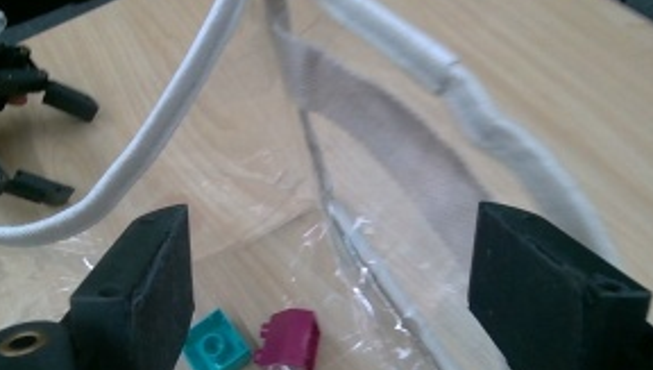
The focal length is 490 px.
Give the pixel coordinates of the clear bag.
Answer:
[377,144]

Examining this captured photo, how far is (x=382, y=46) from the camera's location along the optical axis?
0.481 feet

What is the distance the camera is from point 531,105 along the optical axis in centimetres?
39.1

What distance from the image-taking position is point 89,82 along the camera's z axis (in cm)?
42.1

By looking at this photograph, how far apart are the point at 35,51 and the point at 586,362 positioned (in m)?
0.51

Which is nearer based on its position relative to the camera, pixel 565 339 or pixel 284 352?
pixel 565 339

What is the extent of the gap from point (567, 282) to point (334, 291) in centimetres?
24.4

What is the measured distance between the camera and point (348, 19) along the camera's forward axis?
0.15 metres

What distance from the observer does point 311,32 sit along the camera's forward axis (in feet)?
1.46

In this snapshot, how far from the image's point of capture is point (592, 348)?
0.234 feet

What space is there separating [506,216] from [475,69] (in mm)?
344

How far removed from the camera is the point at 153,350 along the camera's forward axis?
0.07 m

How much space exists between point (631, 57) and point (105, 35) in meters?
0.46

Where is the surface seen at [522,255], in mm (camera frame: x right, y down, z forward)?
(33, 12, 87)

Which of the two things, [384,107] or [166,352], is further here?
[384,107]

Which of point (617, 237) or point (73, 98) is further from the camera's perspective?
point (73, 98)

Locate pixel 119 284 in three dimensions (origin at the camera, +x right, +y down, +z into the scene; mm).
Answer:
(-30, 14, 69)

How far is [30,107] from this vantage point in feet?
1.34
